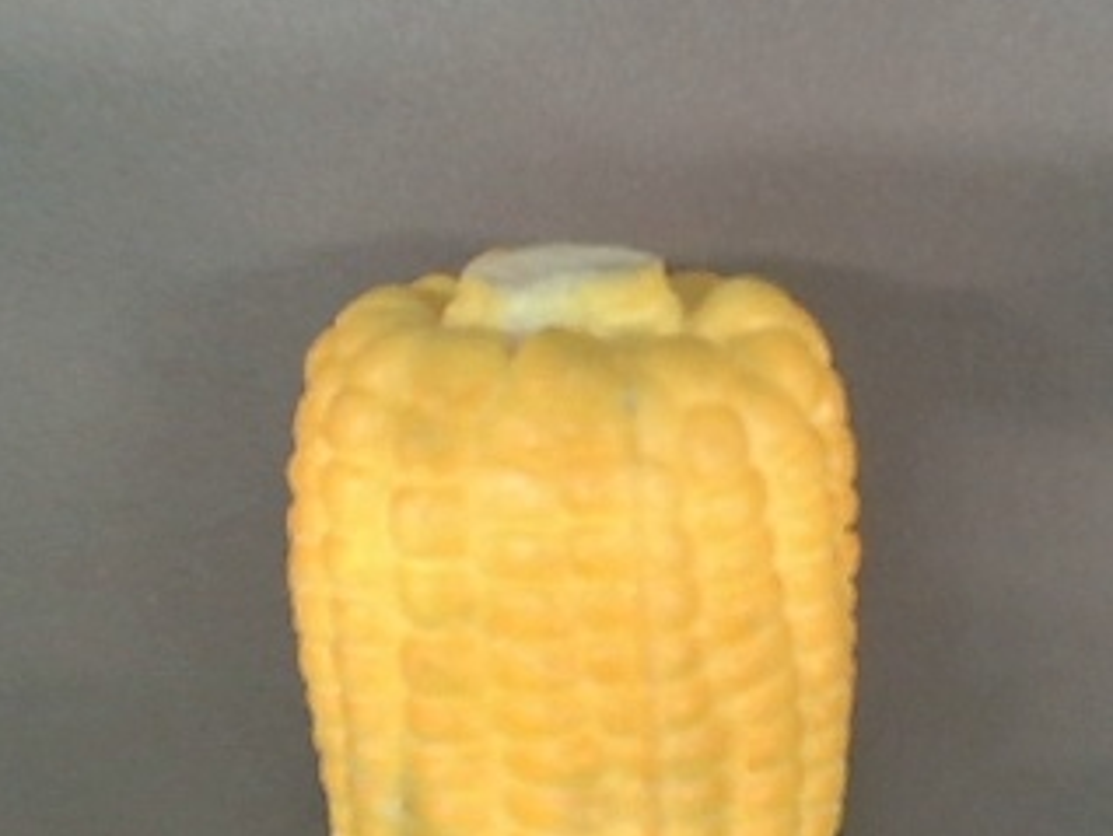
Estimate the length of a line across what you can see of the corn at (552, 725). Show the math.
Physical size ≈ 4.9 cm
Edges: (316, 725), (848, 725)
Size in pixels = 848 - 316 = 532 px
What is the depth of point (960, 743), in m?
0.164
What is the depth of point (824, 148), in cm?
14.7
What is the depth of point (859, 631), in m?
0.161
